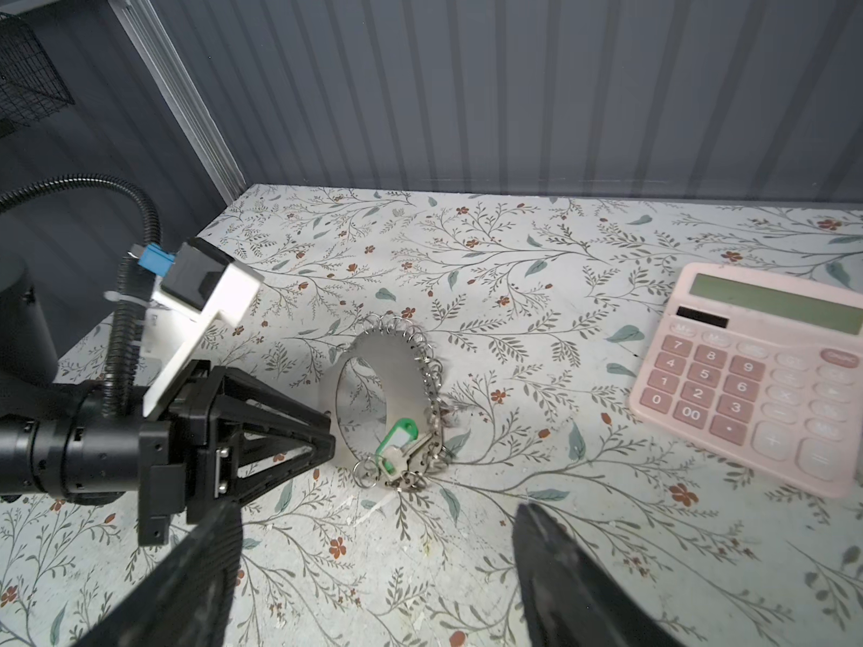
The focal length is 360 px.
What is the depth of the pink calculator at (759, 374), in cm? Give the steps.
True size ≈ 14.8 cm
Opposite edges: (734, 459), (788, 276)
Size in the image = √((788 − 734)² + (459 − 276)²) = 191 px
Depth = focal length × true size / size in the image = 360 × 14.8 / 191 = 27.9 cm
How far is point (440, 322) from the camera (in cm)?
40.8
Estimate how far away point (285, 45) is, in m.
0.564
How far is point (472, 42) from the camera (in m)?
0.446
